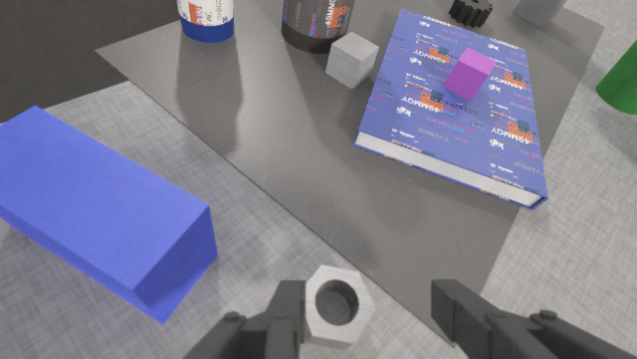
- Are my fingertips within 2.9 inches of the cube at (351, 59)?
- no
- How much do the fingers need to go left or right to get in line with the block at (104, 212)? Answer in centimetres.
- For the block at (104, 212): 10.1 centimetres to the left.
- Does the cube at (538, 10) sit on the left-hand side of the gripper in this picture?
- no
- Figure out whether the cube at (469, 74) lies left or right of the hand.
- The answer is right.
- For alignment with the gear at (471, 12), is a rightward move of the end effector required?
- yes
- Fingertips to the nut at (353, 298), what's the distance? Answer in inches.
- Close to 0.7 inches.
